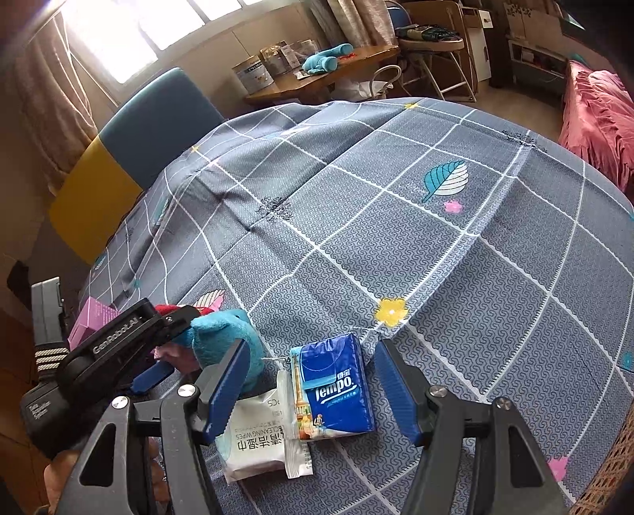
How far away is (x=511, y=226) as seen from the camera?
0.172 metres

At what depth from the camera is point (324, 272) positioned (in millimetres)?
236

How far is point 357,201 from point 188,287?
259 millimetres

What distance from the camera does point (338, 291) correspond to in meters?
0.220

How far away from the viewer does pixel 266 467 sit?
0.478 ft

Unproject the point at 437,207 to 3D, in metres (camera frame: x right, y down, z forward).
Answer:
(0.129, -0.071, 0.219)

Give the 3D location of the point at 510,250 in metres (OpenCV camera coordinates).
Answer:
(0.179, -0.024, 0.163)

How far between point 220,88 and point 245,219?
3.191ft

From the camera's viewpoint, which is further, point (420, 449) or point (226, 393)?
point (420, 449)

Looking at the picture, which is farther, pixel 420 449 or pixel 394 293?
pixel 394 293

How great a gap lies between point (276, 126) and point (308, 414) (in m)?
0.551

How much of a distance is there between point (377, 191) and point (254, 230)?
0.538ft

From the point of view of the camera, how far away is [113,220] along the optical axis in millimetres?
646

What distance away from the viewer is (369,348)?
0.592ft

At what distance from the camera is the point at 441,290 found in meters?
0.174

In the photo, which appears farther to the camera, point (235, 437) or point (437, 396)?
point (235, 437)

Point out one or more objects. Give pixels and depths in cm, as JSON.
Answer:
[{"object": "blue tissue pack", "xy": [333, 392], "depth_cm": 15.1}]

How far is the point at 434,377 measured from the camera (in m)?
0.149
